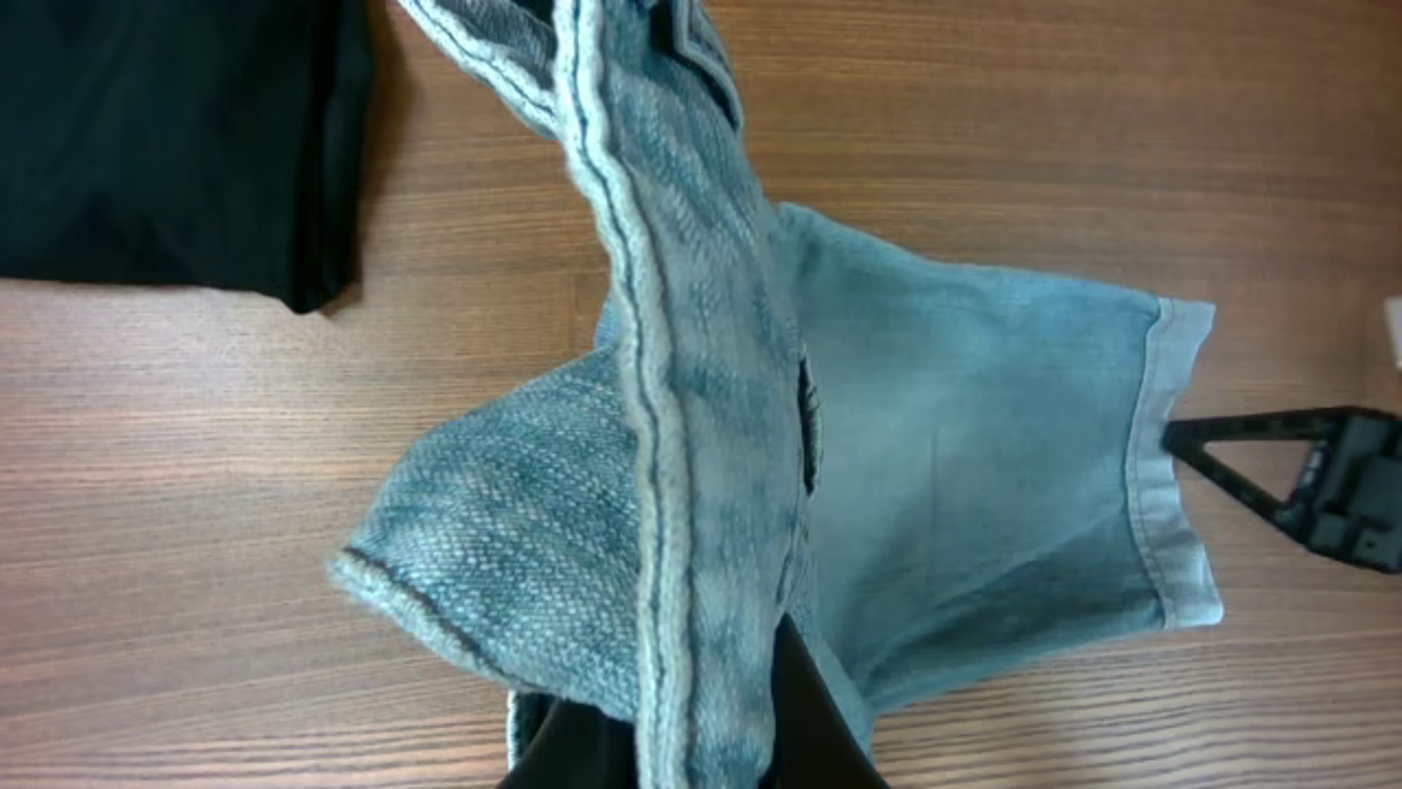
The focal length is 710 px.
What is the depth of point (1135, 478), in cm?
40.5
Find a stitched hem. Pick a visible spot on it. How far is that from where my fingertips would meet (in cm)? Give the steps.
Where the fingertips would meet: pixel (695, 648), depth: about 9.5 cm
Stitched hem: pixel (1170, 546), depth: about 40.4 cm
Forward = object depth - fingertip depth = 40.4 - 9.5 = 30.9 cm
Right of the fingertips: about 27.0 cm
Down from the fingertips: about 5.2 cm
Distance = sqrt(forward^2 + right^2 + down^2) = sqrt(30.9^2 + 27.0^2 + 5.2^2) = 41.4 cm
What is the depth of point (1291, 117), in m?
0.426
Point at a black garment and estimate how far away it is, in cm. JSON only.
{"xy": [182, 130], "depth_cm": 30.4}
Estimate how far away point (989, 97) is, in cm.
39.5
